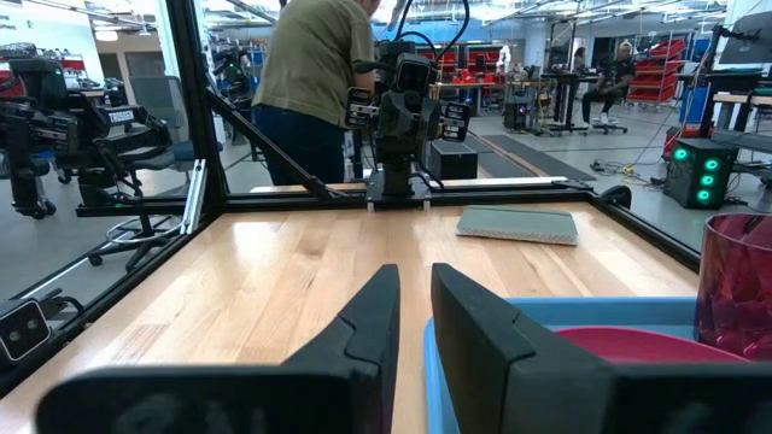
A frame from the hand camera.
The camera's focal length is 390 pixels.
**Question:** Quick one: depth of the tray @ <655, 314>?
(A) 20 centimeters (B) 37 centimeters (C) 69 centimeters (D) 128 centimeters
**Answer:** B

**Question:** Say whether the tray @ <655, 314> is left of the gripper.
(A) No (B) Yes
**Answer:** A

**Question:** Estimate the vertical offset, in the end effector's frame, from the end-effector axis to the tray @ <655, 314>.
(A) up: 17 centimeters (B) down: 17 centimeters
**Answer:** B

